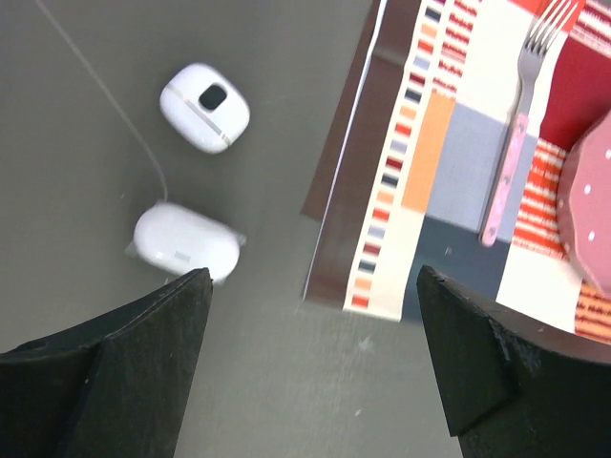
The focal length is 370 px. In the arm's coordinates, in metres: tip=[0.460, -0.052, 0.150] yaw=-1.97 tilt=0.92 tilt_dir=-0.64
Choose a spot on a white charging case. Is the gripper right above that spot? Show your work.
White charging case: pixel (200, 102)
Spot straight below the gripper: (262, 258)
Offset right in the image ≈ -0.043 m
Offset up in the image ≈ 0.100 m
Image right, in the arm's axes = (cos(yaw), sin(yaw)) = (cos(-1.97), sin(-1.97)) = (-0.389, -0.921)
Image up, in the arm's axes = (-sin(yaw), cos(yaw)) = (0.921, -0.389)
Move = offset right · image right + offset up · image up = -0.043 · (-0.389, -0.921) + 0.100 · (0.921, -0.389) = (0.109, 0.001) m
Target = tip + move = (0.460, -0.052) + (0.109, 0.001) = (0.569, -0.051) m
Distance to move = √(0.109² + 0.001²) = 0.109 m
Lined up (within 0.02 m)? 0.109 ≥ 0.02, so no
